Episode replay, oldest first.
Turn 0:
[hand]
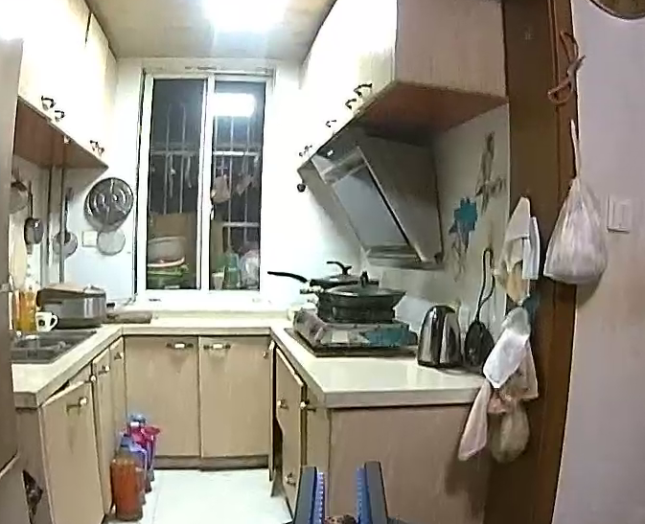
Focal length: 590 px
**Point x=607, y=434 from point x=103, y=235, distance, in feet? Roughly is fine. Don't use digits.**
Nine feet

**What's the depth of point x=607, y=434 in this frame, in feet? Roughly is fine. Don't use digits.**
Five feet

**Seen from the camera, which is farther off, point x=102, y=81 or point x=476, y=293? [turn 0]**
Point x=102, y=81

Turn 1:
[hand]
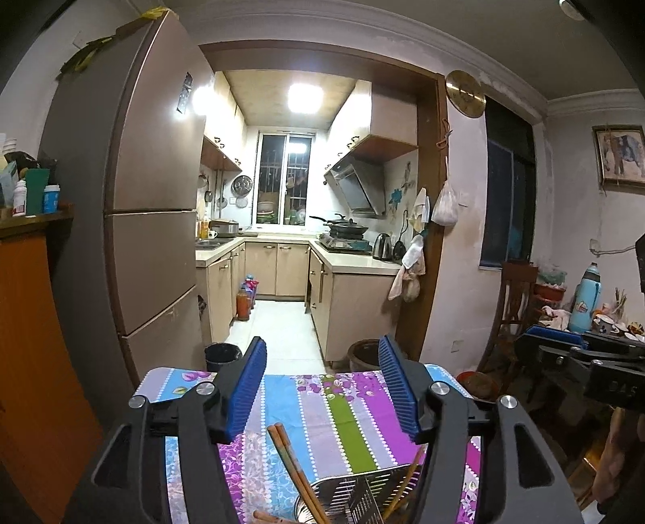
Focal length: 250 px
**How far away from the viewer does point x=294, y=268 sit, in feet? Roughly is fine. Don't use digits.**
Ten feet

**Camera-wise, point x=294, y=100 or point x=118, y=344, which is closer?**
Point x=118, y=344

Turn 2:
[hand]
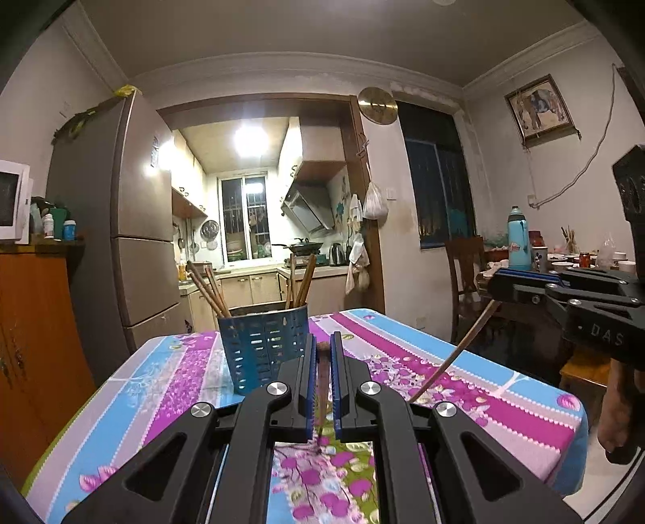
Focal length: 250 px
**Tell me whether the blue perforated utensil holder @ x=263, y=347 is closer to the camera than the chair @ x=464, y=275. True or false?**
True

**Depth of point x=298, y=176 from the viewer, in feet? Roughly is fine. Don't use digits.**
Seven feet

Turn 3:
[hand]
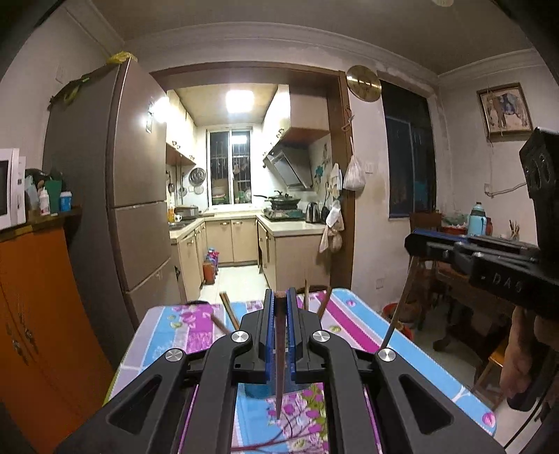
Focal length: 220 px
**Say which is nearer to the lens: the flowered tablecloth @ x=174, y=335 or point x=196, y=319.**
The flowered tablecloth @ x=174, y=335

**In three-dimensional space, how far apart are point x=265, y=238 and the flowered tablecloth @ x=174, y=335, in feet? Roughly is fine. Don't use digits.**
Six feet

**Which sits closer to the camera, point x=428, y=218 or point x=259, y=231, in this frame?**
Point x=428, y=218

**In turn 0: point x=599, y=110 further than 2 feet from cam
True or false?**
True

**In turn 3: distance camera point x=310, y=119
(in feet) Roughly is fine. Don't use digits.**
Five feet

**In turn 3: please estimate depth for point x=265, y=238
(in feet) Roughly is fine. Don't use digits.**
Seven feet

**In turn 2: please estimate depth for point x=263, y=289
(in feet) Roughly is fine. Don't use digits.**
Ten feet

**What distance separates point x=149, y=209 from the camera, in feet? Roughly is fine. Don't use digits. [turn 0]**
Eleven feet

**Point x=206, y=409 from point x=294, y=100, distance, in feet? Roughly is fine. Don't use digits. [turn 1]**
Nine feet

